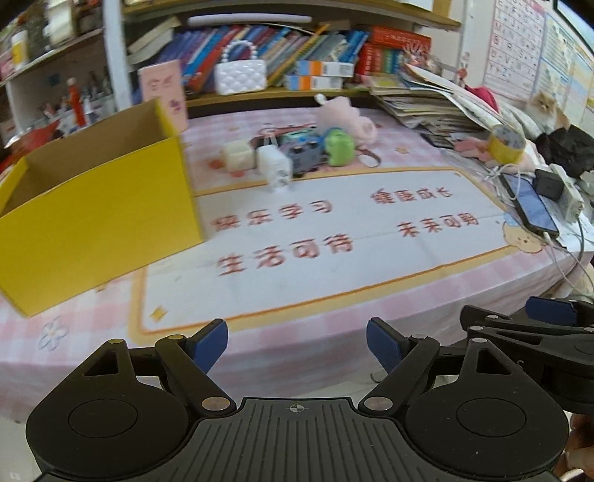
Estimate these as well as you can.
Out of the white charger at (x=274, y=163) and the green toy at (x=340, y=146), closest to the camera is the white charger.
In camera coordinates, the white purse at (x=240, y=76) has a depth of 21.7 in.
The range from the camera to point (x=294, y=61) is 23.4 in.
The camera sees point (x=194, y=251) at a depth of 10.4 in.
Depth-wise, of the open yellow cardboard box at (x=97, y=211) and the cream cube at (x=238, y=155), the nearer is the open yellow cardboard box.
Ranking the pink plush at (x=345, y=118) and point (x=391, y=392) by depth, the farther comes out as the pink plush at (x=345, y=118).
